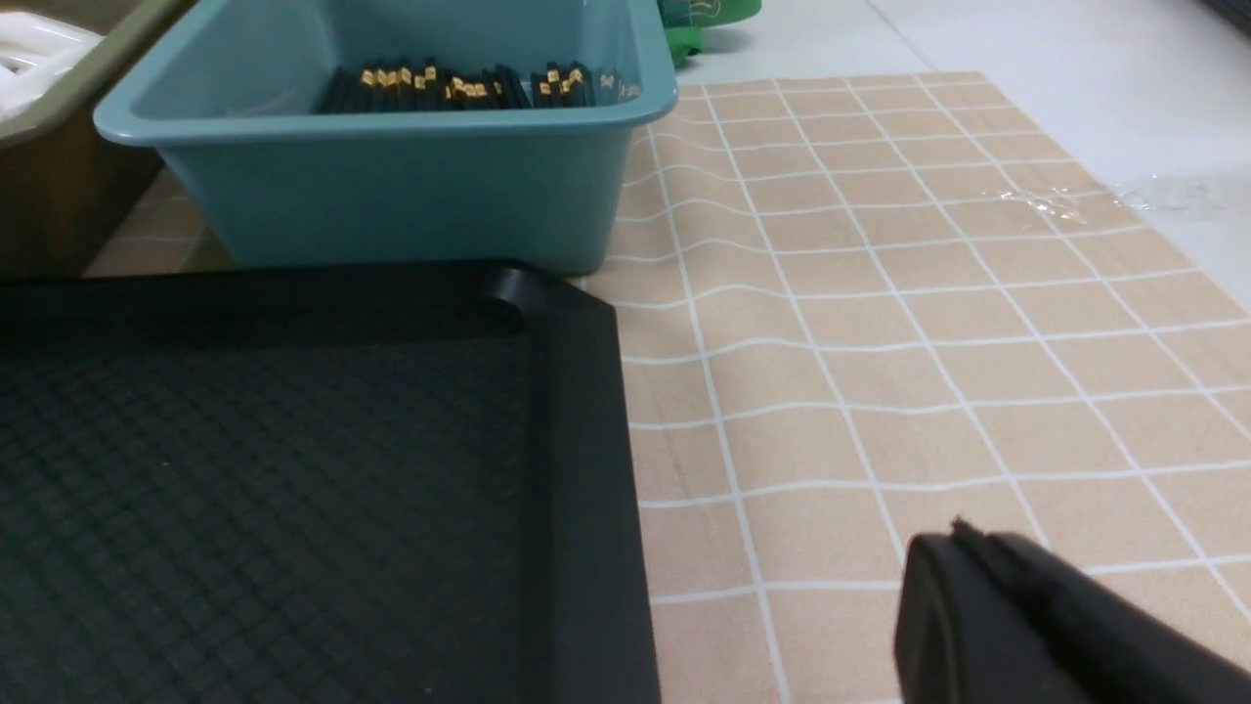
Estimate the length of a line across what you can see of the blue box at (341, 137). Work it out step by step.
Real size ≈ 20.0 cm
Opposite edges: (104, 137), (630, 137)
Apparent size = 630 − 104 = 526 px
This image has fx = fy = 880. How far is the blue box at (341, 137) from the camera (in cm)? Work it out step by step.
Depth = focal length × real size ÷ apparent size = 880 × 20.0 ÷ 526 = 33.5 cm
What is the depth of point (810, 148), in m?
0.52
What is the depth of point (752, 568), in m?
0.28
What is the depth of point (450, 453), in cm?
32.2
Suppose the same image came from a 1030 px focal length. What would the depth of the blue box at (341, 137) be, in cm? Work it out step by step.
Depth = focal length × real size ÷ apparent size = 1030 × 20.0 ÷ 526 = 39.2 cm
